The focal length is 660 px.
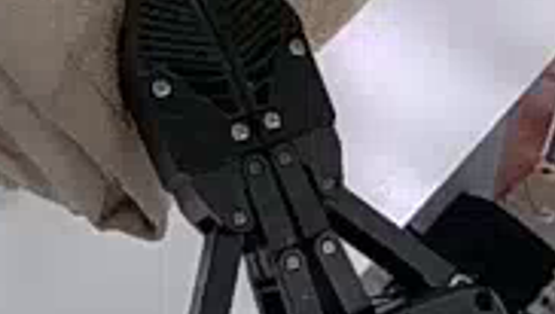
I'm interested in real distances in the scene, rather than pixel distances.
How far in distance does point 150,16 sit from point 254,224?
2.74 inches

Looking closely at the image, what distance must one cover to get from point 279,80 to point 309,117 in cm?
1.5

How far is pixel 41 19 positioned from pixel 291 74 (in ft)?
0.250

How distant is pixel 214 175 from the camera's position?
193 millimetres

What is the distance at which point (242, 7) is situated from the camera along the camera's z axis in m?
0.204

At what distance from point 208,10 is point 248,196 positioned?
0.058 meters

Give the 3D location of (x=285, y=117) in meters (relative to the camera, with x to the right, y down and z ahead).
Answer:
(0.002, -0.012, 0.200)

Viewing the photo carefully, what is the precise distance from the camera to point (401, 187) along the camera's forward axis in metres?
0.551

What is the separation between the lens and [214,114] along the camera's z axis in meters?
0.196

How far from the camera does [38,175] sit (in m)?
0.213

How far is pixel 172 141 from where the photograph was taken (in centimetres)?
19.2

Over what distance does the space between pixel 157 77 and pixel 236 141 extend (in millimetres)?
31

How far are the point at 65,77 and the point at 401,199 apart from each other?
413mm

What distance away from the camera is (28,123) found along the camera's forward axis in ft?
0.642

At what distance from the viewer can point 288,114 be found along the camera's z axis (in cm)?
20.1

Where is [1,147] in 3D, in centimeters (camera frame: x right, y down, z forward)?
(-8.5, -0.3, 19.7)

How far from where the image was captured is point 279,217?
0.191 meters

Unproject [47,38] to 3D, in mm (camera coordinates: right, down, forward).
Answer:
(-67, -34, 184)
